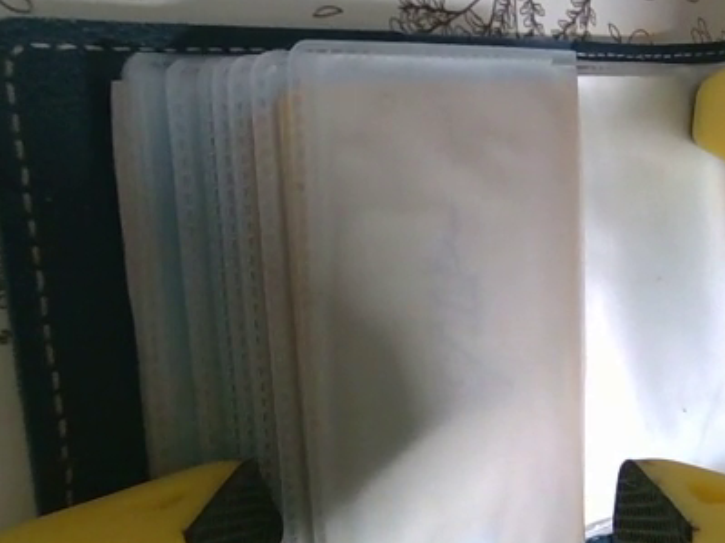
the point at (667, 318) vs the point at (516, 49) nearer camera = the point at (516, 49)
the point at (151, 26) vs the point at (611, 362) nearer camera = the point at (151, 26)
the point at (211, 197) camera range = 9cm
the point at (417, 224) camera distance = 10cm
the point at (389, 493) range from camera = 10cm
